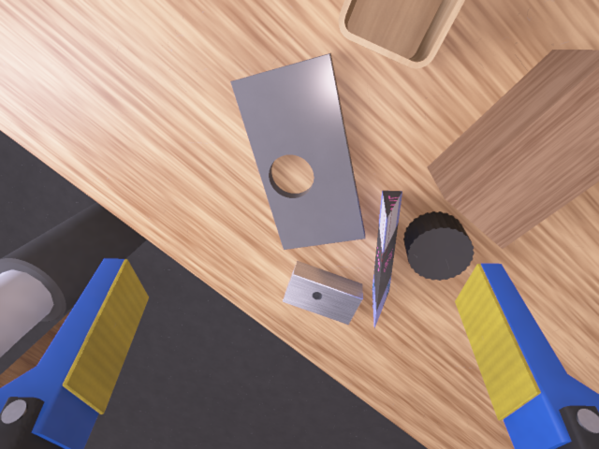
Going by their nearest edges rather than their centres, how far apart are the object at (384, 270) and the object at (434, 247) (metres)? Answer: 0.006m.
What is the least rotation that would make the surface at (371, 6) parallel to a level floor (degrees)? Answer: 0°.
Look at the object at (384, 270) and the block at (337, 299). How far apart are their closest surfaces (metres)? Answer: 0.009m.
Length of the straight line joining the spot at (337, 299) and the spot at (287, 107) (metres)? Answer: 0.172m.
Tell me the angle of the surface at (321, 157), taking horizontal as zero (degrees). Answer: 0°.
